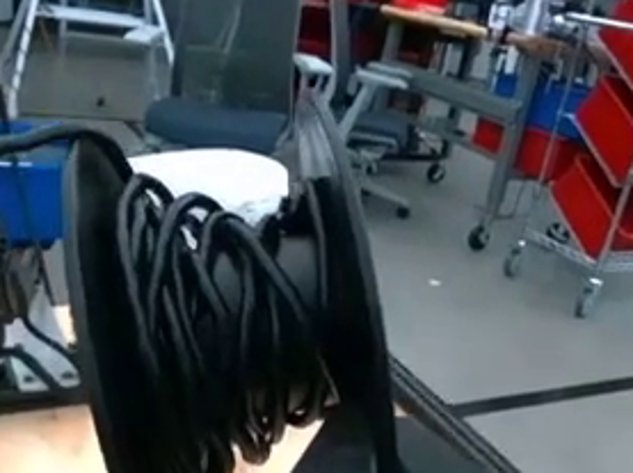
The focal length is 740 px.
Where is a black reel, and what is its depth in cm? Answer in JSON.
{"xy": [227, 314], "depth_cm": 11.3}
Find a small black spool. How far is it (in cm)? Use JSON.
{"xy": [140, 437], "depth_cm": 11.0}
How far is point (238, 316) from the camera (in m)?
0.113
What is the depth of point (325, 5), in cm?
362.4
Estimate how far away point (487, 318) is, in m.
2.825
